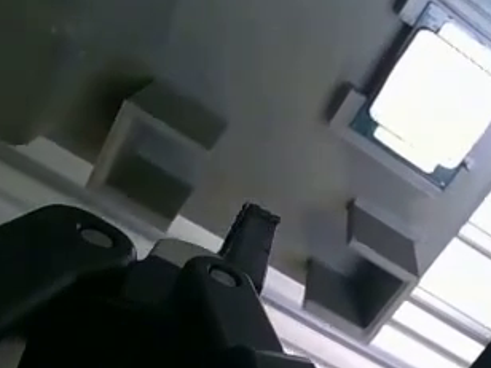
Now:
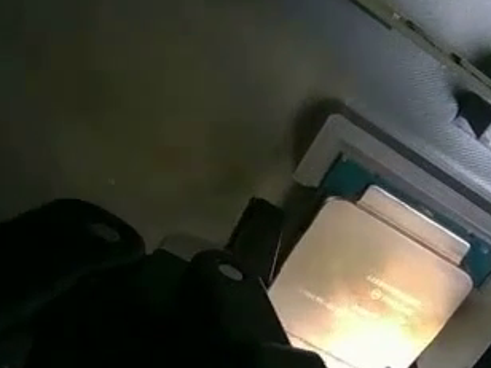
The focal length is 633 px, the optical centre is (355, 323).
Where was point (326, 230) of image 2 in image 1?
[418, 51]
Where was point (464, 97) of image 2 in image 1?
out of view
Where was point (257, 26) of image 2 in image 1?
out of view
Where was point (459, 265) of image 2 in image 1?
out of view
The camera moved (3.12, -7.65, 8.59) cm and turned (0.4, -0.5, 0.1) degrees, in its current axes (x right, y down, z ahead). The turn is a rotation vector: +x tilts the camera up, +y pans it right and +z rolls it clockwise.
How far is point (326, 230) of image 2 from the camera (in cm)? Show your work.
Match in image 1: (418, 51)
Lens distortion: small
Corrected for the turn = (418, 51) rotated by (-0.4, 0.5, -0.1) degrees = (423, 56)
Disparity in y = 56 − 230 = -174 px
Pixels from centre = 56 − 323 = -267 px
Depth = (focal length × move down − pixels from centre × move ahead) / disparity = (633 × (-7.65) − (-267) × 8.59) / (-174) = (-4842.45 − (-2293.53)) / (-174) = -2548.92 / (-174) = 14.6 cm
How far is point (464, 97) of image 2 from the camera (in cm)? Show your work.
Match in image 1: out of view, so can't triangulate
Depth ≈ 14.2 cm
